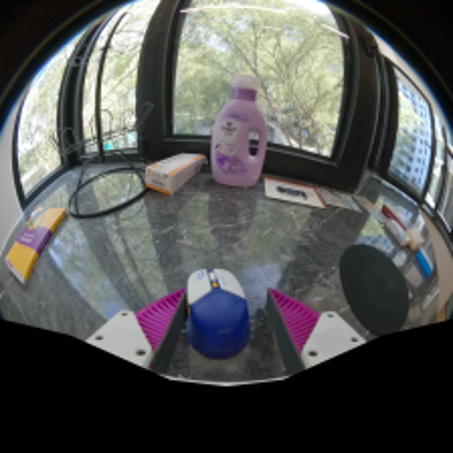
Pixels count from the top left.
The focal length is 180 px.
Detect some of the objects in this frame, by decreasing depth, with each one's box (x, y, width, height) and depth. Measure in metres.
white card: [265, 178, 61, 30], 0.434 m
purple detergent bottle: [210, 75, 57, 113], 0.389 m
white and orange box: [146, 154, 60, 40], 0.345 m

